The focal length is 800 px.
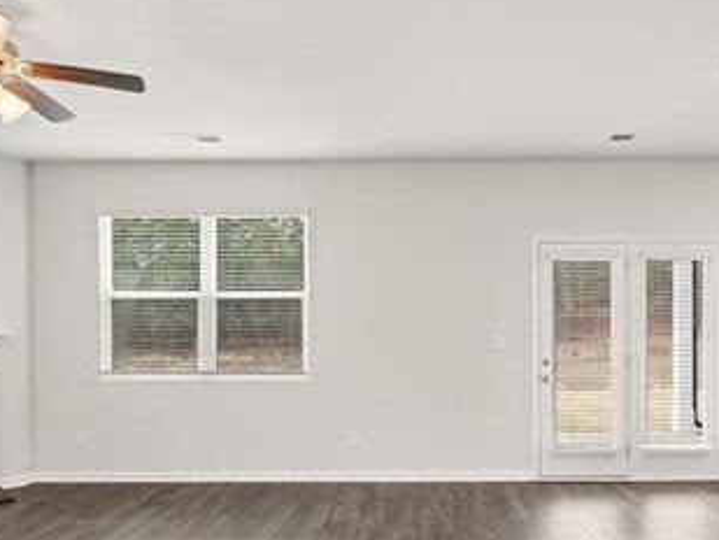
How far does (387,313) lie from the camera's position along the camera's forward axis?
6571 mm

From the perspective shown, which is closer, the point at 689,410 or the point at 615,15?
the point at 615,15

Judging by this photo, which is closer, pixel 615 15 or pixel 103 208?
pixel 615 15

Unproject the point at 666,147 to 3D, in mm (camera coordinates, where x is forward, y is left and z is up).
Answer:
(5950, -2339, 928)

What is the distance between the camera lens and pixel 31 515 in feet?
18.2

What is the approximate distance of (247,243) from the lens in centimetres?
681

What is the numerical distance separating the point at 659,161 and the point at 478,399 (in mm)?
2461

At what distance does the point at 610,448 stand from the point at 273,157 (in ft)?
11.9

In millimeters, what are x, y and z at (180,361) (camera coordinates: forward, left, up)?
(6771, 1480, -777)

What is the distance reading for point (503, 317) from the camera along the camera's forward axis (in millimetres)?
6489

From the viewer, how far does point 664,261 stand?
21.1 ft

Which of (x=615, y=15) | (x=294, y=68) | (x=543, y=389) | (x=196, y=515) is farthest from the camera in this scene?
(x=543, y=389)

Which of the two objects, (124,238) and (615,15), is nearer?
(615,15)

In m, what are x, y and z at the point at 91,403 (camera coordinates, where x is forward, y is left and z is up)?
(6.72, 2.19, -1.11)

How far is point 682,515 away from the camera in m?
5.07

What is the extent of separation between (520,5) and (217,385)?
4.29m

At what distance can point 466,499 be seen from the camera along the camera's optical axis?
18.7 ft

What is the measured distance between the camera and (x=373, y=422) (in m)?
6.52

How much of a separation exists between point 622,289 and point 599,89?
2.39 meters

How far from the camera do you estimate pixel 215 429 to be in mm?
6634

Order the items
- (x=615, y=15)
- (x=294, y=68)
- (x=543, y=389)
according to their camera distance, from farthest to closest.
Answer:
(x=543, y=389) > (x=294, y=68) > (x=615, y=15)

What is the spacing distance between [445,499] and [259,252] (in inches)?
101

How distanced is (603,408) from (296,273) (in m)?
2.79
